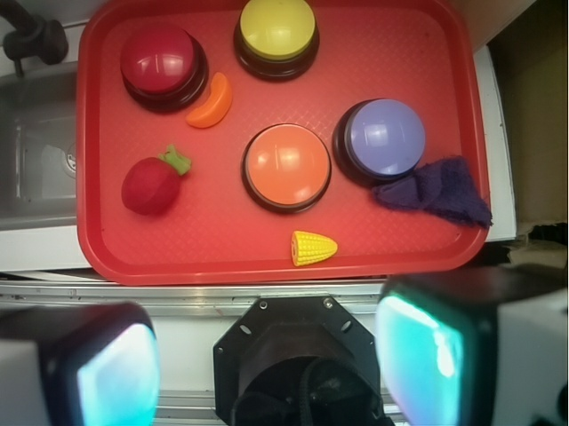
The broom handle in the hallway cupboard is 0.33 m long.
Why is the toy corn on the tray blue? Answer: The toy corn is actually yellow, not blue.
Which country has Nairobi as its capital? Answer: Kenya
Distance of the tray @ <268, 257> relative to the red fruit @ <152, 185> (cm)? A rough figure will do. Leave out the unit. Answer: 13
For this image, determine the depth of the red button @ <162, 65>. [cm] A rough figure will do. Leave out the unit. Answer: 26
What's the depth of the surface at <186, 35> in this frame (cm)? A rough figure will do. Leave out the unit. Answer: 27
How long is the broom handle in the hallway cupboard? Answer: The broom handle is 0.33 m long.
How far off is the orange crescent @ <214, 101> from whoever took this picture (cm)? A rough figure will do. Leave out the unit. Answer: 28
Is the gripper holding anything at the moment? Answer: No, the gripper isn't holding or touching any object.
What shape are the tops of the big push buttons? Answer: Round and domed
